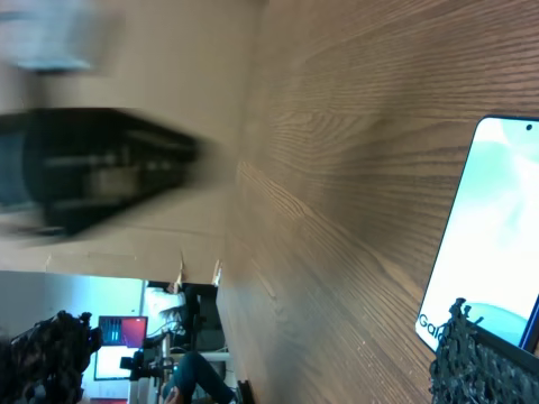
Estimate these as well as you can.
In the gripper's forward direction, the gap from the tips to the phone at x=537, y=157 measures 109 mm.
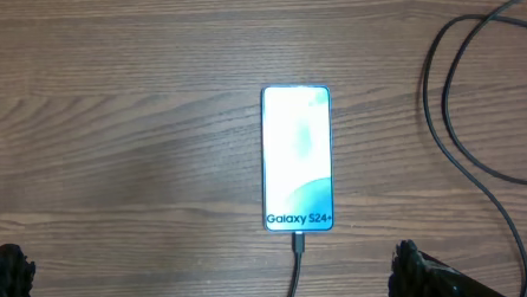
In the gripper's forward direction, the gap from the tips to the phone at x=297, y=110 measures 315 mm.
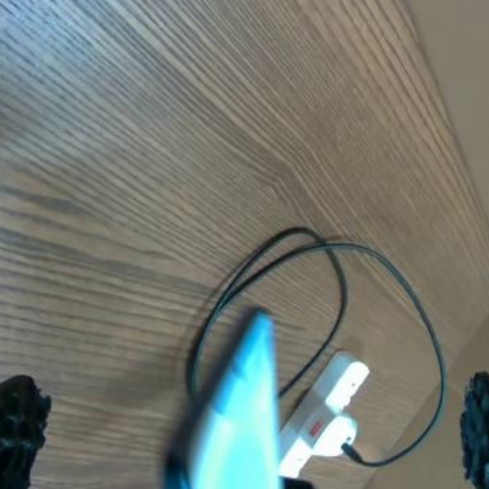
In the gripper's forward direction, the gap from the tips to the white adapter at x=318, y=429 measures 266 mm.
